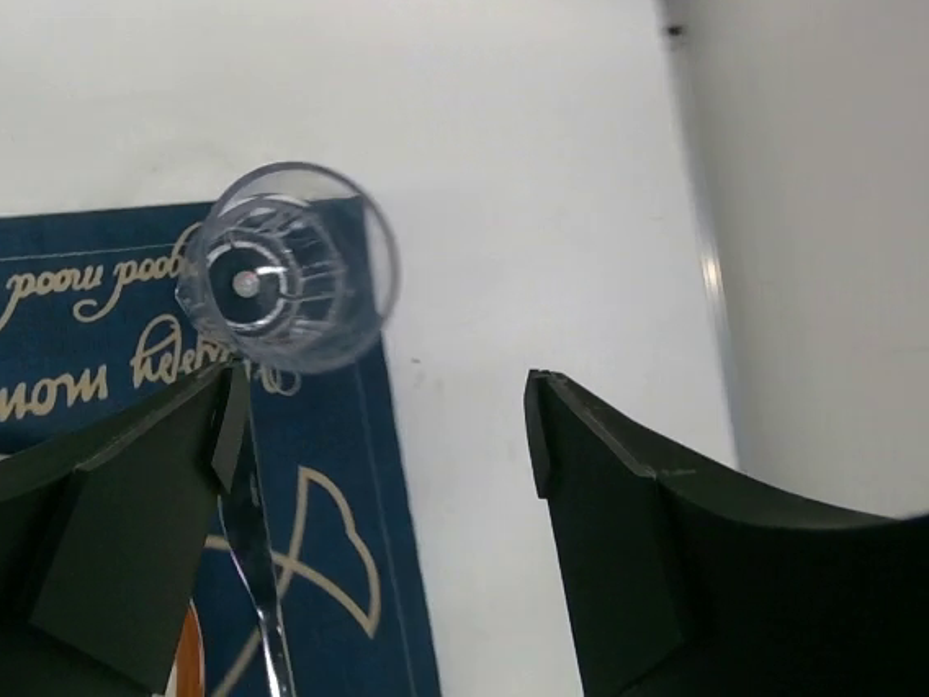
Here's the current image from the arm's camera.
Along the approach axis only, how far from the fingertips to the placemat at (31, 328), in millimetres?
88 mm
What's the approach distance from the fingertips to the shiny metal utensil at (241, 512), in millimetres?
43 mm
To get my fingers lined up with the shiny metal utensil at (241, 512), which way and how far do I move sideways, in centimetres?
left 7.8 cm
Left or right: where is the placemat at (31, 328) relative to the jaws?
left
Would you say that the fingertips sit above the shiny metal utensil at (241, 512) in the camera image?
yes
